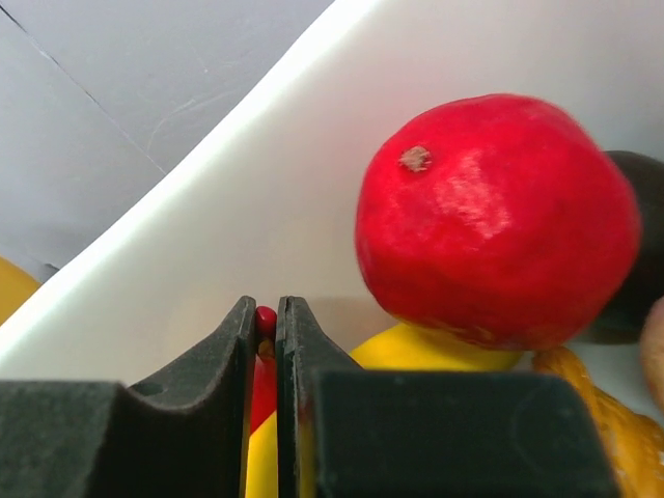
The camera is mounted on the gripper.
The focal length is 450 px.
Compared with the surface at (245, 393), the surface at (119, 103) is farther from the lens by 17.3 cm.
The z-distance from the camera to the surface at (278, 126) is 13.6 cm.
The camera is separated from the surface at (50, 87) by 27.2 cm.
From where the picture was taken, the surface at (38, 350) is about 14.4 cm away.
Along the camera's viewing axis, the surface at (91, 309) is 14.4 cm out.
